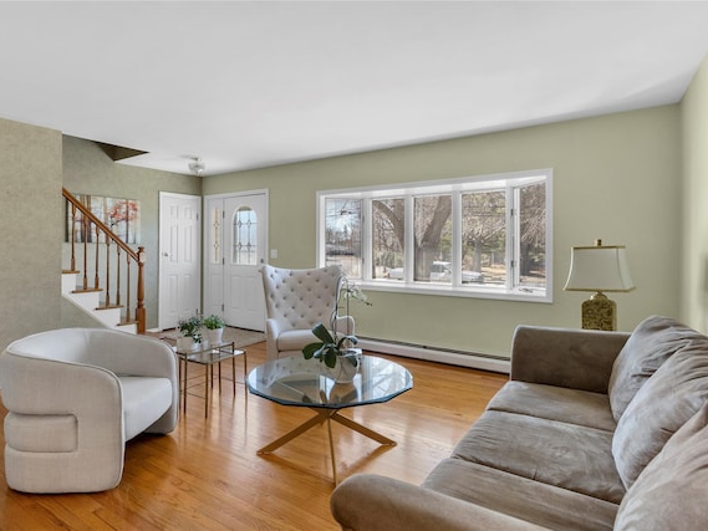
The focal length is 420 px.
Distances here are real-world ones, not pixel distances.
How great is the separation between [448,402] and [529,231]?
1.85m

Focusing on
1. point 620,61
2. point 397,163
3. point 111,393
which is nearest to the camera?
point 111,393

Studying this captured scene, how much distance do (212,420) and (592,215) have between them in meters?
3.43

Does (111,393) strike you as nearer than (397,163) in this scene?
Yes

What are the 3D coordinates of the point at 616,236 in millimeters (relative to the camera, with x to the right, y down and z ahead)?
(2169, -236, 3533)

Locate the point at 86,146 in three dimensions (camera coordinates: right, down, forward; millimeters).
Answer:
(-3217, -1435, 4949)

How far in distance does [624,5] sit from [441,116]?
161 cm

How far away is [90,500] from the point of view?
1.92 metres

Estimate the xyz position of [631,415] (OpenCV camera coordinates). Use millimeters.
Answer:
(921, 501, 1421)

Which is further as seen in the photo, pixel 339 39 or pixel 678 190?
pixel 678 190

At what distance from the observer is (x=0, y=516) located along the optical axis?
1.80m

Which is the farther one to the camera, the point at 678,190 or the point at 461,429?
the point at 678,190

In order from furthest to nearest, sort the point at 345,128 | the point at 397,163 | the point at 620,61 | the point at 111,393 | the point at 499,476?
1. the point at 397,163
2. the point at 345,128
3. the point at 620,61
4. the point at 111,393
5. the point at 499,476

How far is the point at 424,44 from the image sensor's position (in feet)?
7.56

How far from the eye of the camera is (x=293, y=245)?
542 cm

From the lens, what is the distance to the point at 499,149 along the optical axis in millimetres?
3984

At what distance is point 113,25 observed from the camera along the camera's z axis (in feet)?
6.83

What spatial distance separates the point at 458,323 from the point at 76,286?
13.4 ft

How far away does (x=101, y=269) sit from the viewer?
5.10 m

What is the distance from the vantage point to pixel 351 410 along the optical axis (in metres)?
3.06

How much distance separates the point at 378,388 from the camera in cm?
226

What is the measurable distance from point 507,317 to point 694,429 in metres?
3.10

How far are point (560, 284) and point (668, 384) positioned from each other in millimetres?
2536
